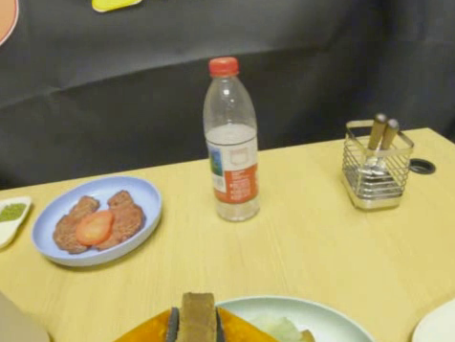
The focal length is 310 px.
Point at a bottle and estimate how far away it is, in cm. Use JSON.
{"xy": [230, 126], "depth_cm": 34.4}
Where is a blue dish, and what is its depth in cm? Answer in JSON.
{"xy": [103, 187], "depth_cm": 50.0}
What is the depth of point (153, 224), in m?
0.385
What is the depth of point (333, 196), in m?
0.431
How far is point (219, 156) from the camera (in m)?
0.366
